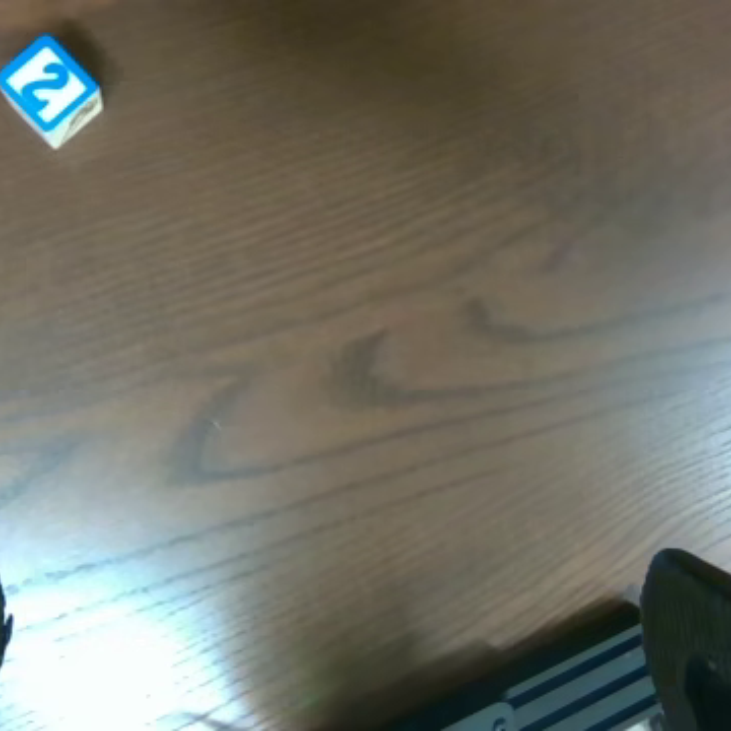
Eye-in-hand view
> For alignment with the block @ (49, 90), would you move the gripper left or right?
left
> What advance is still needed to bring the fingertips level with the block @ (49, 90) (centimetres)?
21.7 centimetres
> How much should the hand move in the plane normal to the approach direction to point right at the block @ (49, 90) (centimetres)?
left 10.9 centimetres and up 6.1 centimetres
